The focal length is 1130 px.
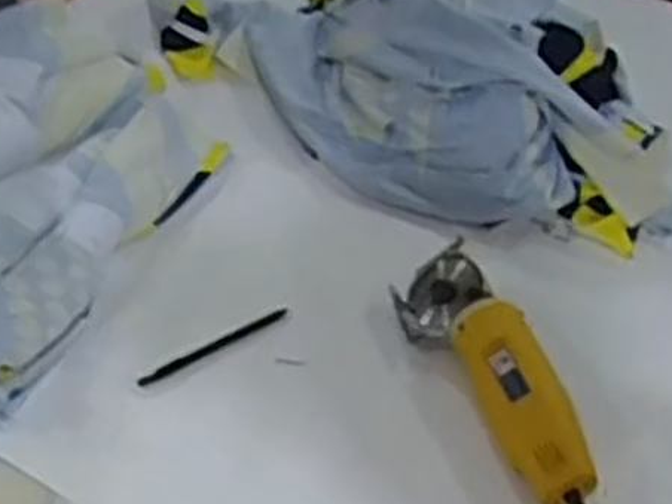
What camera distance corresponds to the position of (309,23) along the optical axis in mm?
1162

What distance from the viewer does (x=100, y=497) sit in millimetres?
767

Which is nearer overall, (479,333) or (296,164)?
(479,333)

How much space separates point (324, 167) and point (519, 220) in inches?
7.53

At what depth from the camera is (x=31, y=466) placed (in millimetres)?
766

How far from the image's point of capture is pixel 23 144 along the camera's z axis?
0.96 m

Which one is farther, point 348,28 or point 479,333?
point 348,28

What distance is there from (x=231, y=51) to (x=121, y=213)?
29.0 centimetres

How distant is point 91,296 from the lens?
883 millimetres

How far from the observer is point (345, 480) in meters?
0.80

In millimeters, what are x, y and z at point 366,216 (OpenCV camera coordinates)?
(28, -33, 1031)

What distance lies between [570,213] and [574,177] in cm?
3.4

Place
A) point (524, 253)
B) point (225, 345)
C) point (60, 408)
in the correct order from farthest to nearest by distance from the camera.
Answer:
point (524, 253) → point (225, 345) → point (60, 408)

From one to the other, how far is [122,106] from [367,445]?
45.3cm

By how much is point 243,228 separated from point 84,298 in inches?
7.50

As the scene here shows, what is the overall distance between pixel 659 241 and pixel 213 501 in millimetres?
512

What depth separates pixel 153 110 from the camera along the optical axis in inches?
40.54

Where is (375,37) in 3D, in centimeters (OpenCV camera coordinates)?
(3.8, -20.5, 107.8)

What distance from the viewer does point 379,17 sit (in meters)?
1.09

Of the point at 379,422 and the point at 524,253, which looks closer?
the point at 379,422

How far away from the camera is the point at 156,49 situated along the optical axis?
1.18 metres

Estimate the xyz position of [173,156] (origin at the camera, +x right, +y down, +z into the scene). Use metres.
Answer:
(-0.146, -0.086, 1.023)

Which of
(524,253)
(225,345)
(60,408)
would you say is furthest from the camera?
(524,253)
